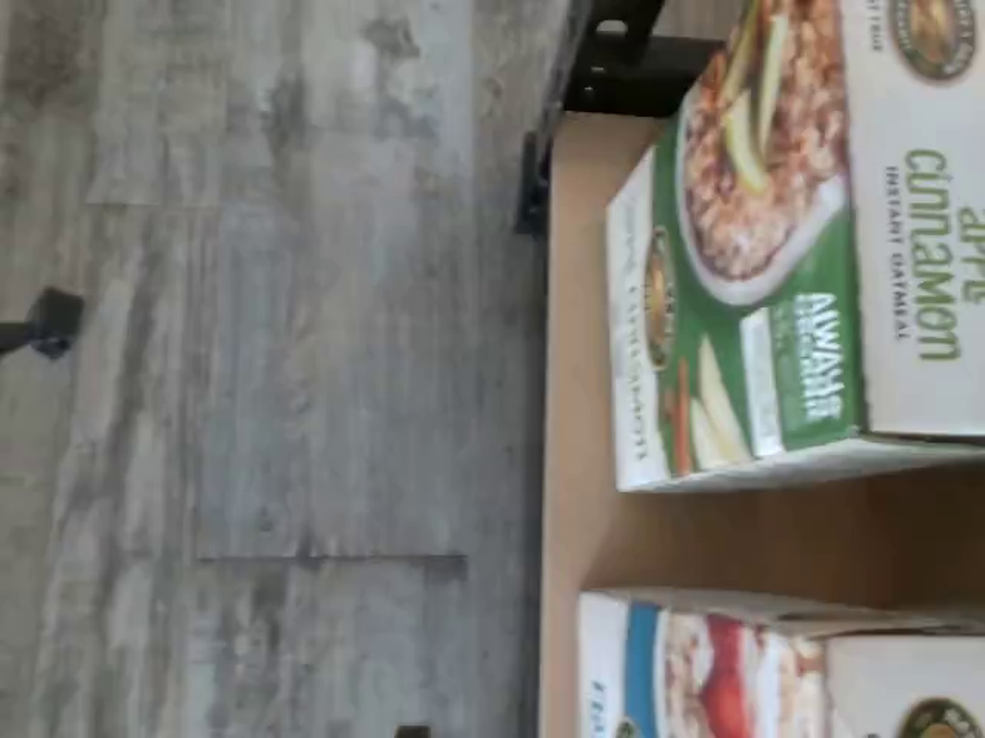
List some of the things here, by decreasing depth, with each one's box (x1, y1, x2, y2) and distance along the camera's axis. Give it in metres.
- blue and white oatmeal box: [579, 593, 825, 738], 0.285 m
- green oatmeal box: [606, 0, 985, 490], 0.221 m

